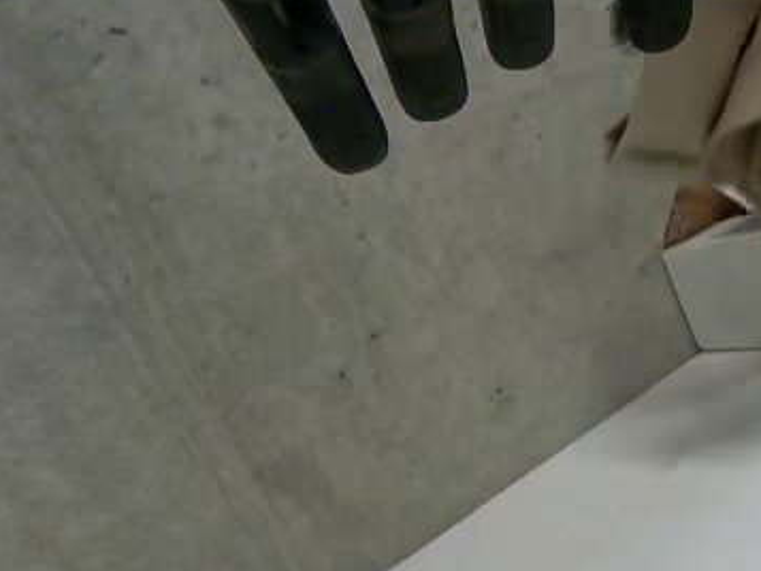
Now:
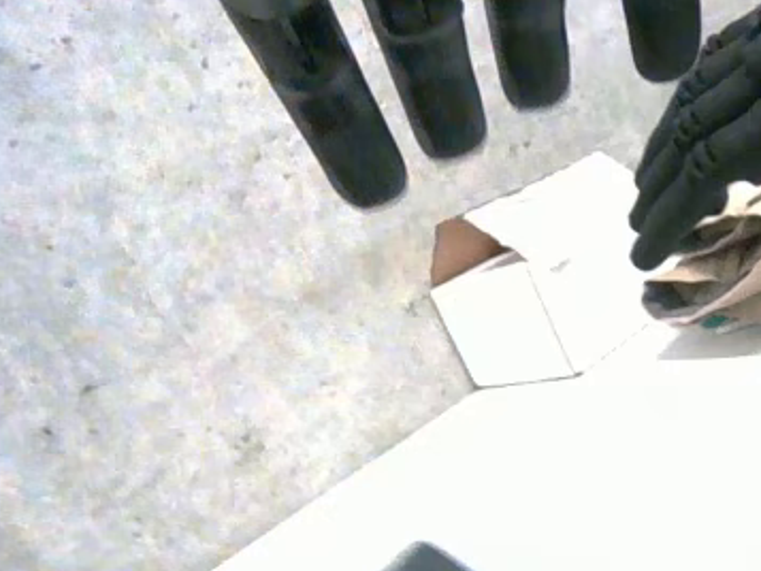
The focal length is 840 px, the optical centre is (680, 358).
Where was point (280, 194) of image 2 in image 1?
[533, 154]
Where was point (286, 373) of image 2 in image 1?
[535, 330]
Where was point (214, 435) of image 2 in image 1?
[474, 386]
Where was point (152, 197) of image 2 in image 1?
[428, 155]
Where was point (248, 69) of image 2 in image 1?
hidden
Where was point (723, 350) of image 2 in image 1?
out of view
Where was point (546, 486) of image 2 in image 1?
out of view
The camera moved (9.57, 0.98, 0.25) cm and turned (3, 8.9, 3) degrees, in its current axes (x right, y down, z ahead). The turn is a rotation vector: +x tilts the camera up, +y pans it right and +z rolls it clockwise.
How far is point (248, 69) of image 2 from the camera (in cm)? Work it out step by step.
In image 1: hidden, so can't triangulate
Estimated depth ≈ 72.3 cm
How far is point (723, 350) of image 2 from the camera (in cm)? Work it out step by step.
In image 1: out of view, so can't triangulate
Estimated depth ≈ 65.3 cm
